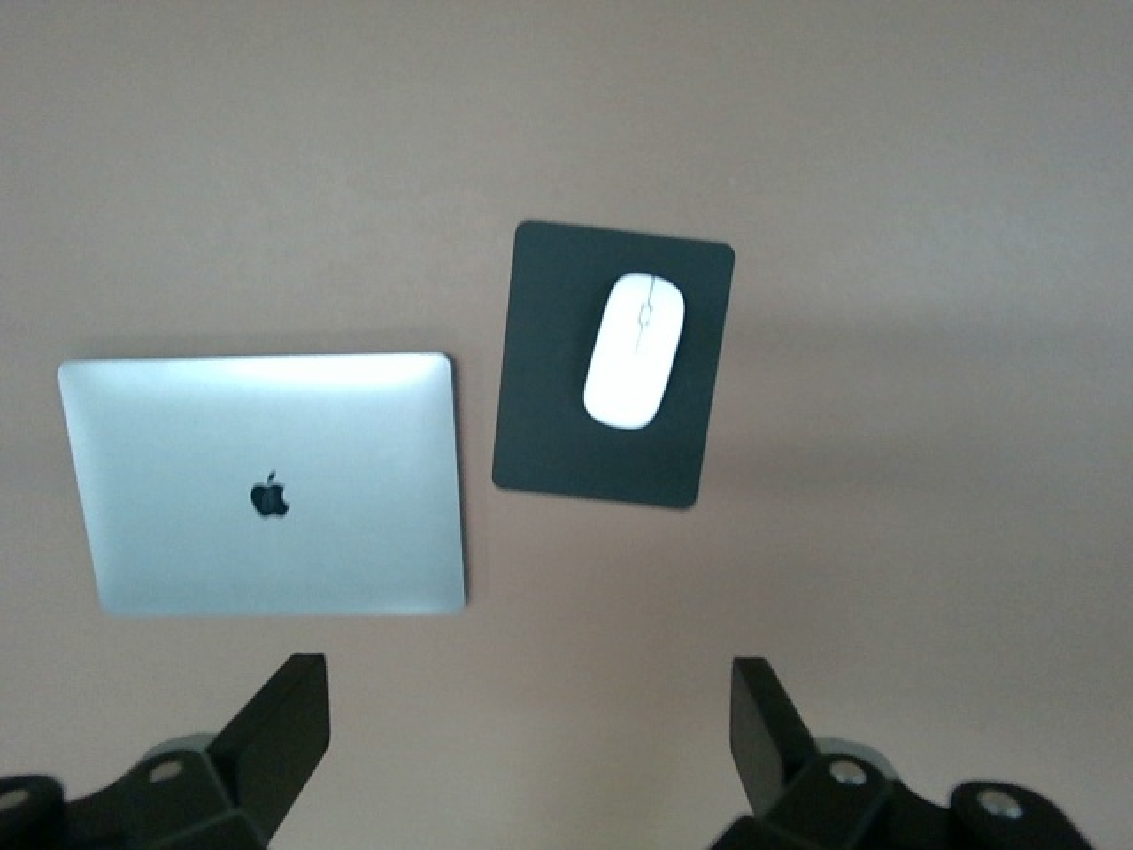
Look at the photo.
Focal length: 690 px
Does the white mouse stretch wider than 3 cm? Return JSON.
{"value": true}
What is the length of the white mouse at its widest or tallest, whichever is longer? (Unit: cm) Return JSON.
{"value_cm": 11.6}
